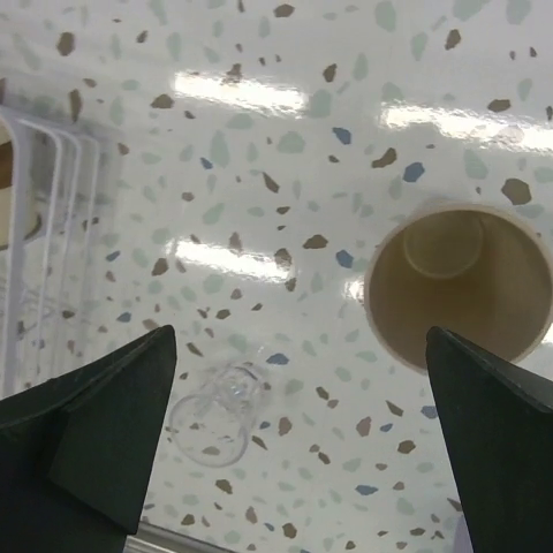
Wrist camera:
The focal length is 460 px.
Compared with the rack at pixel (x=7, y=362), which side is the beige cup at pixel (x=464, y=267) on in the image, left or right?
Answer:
Right
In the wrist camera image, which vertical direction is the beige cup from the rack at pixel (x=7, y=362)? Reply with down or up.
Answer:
Up
